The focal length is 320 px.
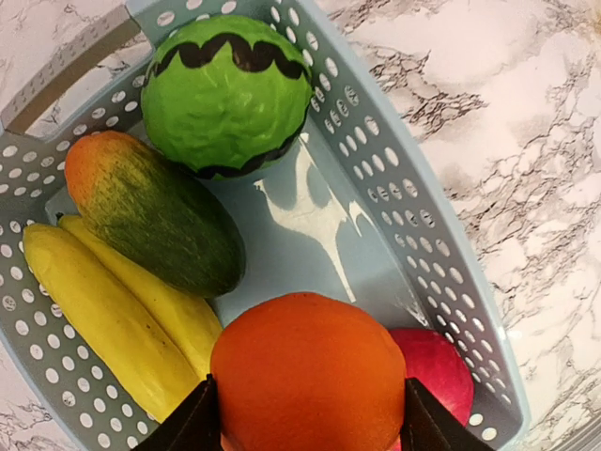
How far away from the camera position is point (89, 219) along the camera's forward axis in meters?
0.13

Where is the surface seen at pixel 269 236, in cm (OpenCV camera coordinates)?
(-2.2, 0.3, 18.8)

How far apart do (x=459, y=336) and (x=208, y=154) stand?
164mm

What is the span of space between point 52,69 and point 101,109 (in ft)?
0.14

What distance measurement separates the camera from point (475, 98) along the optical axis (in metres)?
0.20

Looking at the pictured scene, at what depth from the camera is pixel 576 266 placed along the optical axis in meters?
0.21

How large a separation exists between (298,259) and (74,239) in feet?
0.44

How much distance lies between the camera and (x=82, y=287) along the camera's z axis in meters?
0.12

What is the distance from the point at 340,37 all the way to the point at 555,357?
31.6cm

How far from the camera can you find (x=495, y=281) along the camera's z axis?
207 millimetres

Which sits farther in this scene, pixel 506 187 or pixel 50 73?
pixel 506 187

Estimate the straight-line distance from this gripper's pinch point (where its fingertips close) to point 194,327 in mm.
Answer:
88

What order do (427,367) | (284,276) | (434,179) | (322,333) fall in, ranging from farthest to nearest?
(284,276), (427,367), (434,179), (322,333)

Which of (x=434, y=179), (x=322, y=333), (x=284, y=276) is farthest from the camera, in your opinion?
(x=284, y=276)

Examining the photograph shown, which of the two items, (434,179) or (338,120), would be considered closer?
(434,179)

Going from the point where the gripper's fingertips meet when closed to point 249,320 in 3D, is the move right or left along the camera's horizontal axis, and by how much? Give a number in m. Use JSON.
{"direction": "left", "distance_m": 0.017}

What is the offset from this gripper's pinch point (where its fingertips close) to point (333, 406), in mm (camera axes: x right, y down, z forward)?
(6, -10, -22)

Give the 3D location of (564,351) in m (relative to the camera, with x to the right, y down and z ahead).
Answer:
(0.250, 0.116, 0.221)

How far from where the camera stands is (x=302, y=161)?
7.35 inches

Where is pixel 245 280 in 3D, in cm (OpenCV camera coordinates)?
(-3.7, 3.0, 18.9)

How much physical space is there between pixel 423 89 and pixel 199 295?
0.621ft

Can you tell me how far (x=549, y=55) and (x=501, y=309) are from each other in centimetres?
23.2

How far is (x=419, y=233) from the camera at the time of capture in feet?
0.47

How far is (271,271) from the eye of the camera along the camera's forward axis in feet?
0.62

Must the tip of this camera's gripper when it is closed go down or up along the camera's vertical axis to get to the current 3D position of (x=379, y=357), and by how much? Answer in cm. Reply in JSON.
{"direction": "up", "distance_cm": 1.8}

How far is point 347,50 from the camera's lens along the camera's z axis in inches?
4.14
